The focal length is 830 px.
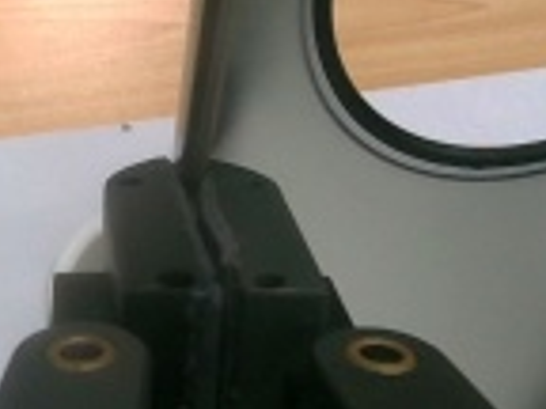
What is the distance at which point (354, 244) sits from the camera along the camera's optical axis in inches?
5.73

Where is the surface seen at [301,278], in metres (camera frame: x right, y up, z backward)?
(0.003, -0.008, -0.089)

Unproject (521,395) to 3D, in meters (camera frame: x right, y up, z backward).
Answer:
(0.050, -0.040, -0.178)

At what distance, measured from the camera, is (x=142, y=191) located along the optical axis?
0.366 ft

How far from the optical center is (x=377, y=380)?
77 millimetres

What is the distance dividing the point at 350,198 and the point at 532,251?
0.037m

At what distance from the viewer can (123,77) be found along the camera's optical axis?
31.1 centimetres

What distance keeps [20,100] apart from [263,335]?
232mm

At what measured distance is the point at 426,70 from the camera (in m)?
0.351

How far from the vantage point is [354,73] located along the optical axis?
34.0 centimetres

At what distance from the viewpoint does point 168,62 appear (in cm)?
32.1

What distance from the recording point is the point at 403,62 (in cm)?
35.0

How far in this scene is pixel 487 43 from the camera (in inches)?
14.48

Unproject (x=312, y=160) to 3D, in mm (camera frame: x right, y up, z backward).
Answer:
(5, 6, -130)
